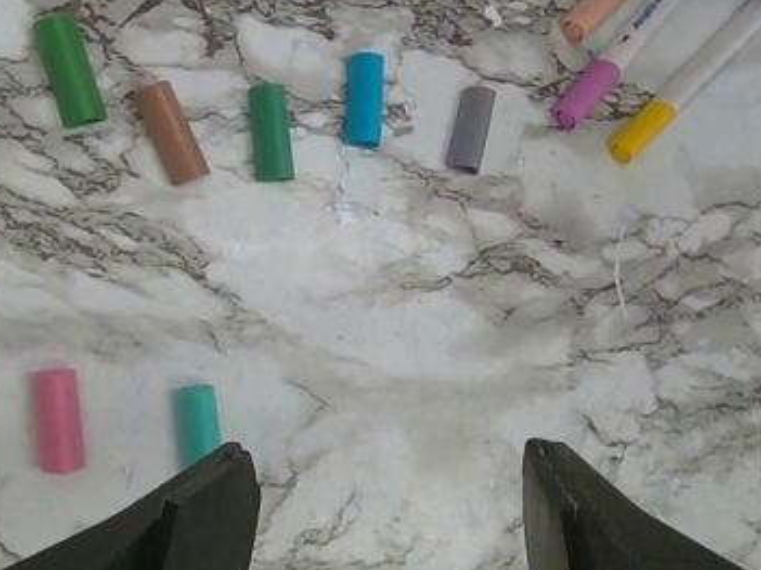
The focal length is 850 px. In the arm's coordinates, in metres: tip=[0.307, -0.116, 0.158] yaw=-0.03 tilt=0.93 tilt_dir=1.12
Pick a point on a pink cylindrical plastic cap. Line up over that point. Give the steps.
Pink cylindrical plastic cap: pixel (53, 386)
Going straight down, the gripper lands at: (190, 392)
Gap right in the picture: about -0.040 m
Gap up in the picture: about 0.004 m
Picture right, in the arm's axes = (cos(yaw), sin(yaw)) = (cos(-0.03), sin(-0.03)) = (1.000, -0.030)
Picture up, in the arm's axes = (-sin(yaw), cos(yaw)) = (0.030, 1.000)
Move = gap right * picture right + gap up * picture up = -0.040 * (1.000, -0.030) + 0.004 * (0.030, 1.000) = (-0.040, 0.005) m
Goal = tip + move = (0.307, -0.116) + (-0.040, 0.005) = (0.267, -0.111) m
Length of the move = sqrt((-0.040)^2 + 0.005^2) = 0.040 m
Lined up already (within 0.02 m)? 0.040 >= 0.02, so no
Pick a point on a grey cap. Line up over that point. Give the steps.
Grey cap: pixel (475, 102)
Going straight down, the gripper lands at: (190, 392)
Gap right in the picture: about 0.103 m
Gap up in the picture: about 0.102 m
Picture right, in the arm's axes = (cos(yaw), sin(yaw)) = (cos(-0.03), sin(-0.03)) = (1.000, -0.030)
Picture up, in the arm's axes = (-sin(yaw), cos(yaw)) = (0.030, 1.000)
Move = gap right * picture right + gap up * picture up = 0.103 * (1.000, -0.030) + 0.102 * (0.030, 1.000) = (0.106, 0.099) m
Goal = tip + move = (0.307, -0.116) + (0.106, 0.099) = (0.413, -0.017) m
Length of the move = sqrt(0.106^2 + 0.099^2) = 0.145 m
Lined up already (within 0.02 m)? 0.145 >= 0.02, so no
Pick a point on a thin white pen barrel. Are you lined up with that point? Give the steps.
Thin white pen barrel: pixel (707, 61)
Going straight down, the gripper lands at: (190, 392)
Gap right in the picture: about 0.223 m
Gap up in the picture: about 0.134 m
Picture right, in the arm's axes = (cos(yaw), sin(yaw)) = (cos(-0.03), sin(-0.03)) = (1.000, -0.030)
Picture up, in the arm's axes = (-sin(yaw), cos(yaw)) = (0.030, 1.000)
Move = gap right * picture right + gap up * picture up = 0.223 * (1.000, -0.030) + 0.134 * (0.030, 1.000) = (0.227, 0.127) m
Goal = tip + move = (0.307, -0.116) + (0.227, 0.127) = (0.534, 0.011) m
Length of the move = sqrt(0.227^2 + 0.127^2) = 0.260 m
Lined up (within 0.02 m)? 0.260 >= 0.02, so no
